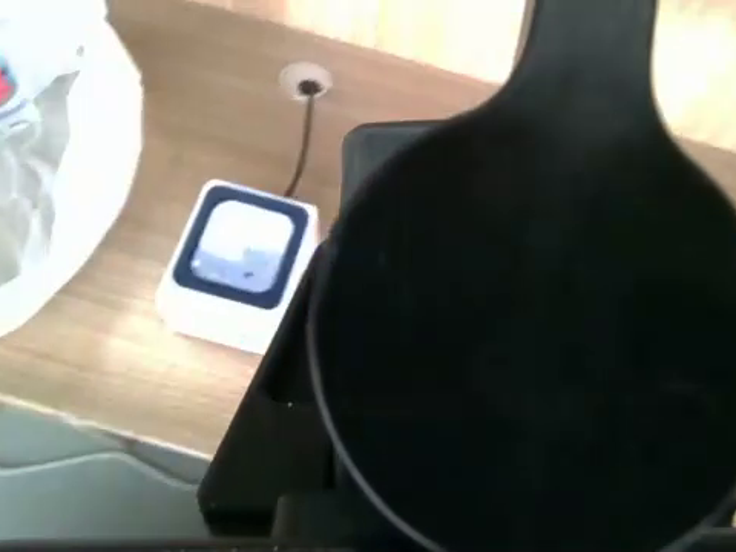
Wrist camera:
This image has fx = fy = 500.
From where the camera sits, does point x=6, y=138 lie nearer than point x=62, y=511? Reply YES or NO.
YES.
What's the depth of point x=134, y=46 in this frame?
56.6 centimetres.
Which sits closer to the camera, point x=216, y=301 or point x=347, y=49, in this frame?
Point x=216, y=301.
